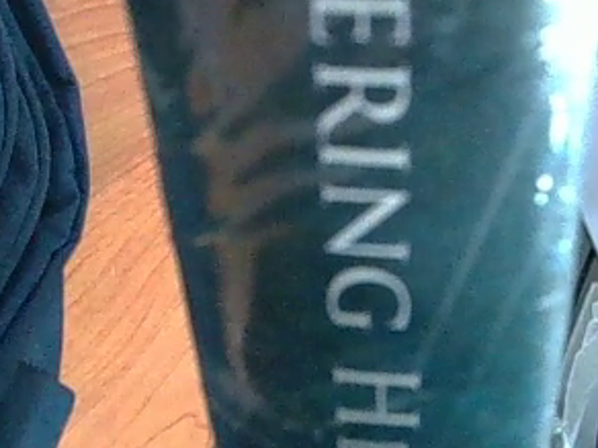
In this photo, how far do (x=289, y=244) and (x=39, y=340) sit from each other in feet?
0.808

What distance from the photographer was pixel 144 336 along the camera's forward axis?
338 millimetres

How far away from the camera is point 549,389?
48mm

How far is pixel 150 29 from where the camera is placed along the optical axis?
3.8 centimetres

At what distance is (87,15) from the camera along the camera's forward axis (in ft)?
1.131

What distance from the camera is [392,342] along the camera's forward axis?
1.68 inches

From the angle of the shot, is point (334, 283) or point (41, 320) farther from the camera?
point (41, 320)

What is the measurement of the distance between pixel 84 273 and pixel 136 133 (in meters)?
0.067

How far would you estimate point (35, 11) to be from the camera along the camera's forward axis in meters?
0.281

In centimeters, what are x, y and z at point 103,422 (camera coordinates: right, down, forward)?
(-7.3, 7.5, 31.8)

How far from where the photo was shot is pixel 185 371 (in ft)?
1.148

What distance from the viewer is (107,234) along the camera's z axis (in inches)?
13.12

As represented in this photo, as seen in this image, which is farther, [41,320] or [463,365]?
[41,320]

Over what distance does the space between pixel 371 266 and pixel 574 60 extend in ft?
0.046

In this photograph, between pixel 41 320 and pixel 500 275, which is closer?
pixel 500 275

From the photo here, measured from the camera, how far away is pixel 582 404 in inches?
24.49

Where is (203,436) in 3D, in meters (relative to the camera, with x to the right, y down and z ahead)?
(-0.039, 0.090, 0.352)

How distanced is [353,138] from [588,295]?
26.85 inches

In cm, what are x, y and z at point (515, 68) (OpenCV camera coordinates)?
(1.0, -0.7, 3.5)

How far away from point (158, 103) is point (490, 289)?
1.9cm
